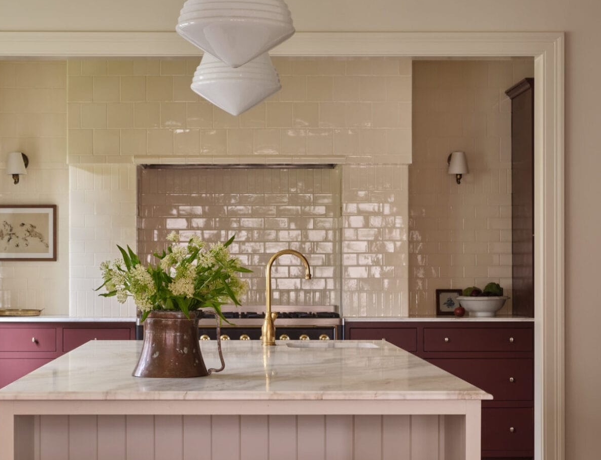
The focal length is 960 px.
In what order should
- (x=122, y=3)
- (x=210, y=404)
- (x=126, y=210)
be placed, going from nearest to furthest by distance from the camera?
(x=210, y=404) < (x=122, y=3) < (x=126, y=210)

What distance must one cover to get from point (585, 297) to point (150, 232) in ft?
11.0

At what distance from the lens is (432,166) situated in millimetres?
7135

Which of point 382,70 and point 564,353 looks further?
point 382,70

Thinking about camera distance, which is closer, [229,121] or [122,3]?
[122,3]

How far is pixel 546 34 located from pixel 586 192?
2.62 ft

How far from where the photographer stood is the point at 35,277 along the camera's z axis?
22.7ft

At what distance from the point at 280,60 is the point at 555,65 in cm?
199

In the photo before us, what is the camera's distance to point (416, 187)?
711 cm

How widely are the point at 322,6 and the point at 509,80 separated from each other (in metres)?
2.80

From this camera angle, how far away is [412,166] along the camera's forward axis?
7.13 m

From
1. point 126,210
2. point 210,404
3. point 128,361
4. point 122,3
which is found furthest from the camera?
point 126,210

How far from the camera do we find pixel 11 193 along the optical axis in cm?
695

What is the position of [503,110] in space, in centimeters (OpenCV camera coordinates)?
(148, -86, 719)

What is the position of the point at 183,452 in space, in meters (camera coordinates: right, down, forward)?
(-0.33, 0.63, 2.68)

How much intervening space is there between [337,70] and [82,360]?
410 centimetres

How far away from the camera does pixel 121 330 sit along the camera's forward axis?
611cm

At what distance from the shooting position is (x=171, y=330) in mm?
2631

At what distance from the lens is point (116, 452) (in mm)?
2661

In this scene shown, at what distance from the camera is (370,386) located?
2.49 meters

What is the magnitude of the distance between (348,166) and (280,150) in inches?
19.2

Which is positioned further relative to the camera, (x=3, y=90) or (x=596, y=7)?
(x=3, y=90)

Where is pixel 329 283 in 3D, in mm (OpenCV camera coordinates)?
(205, 389, 6985)
